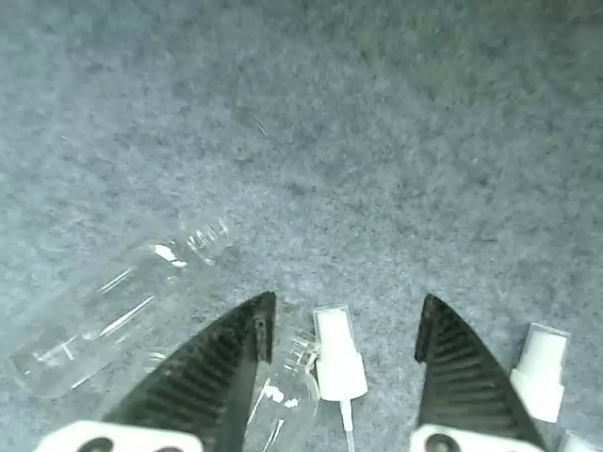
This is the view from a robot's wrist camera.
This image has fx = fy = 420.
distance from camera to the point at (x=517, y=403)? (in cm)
8.3
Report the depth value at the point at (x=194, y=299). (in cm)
21.3
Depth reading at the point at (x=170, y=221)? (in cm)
21.3
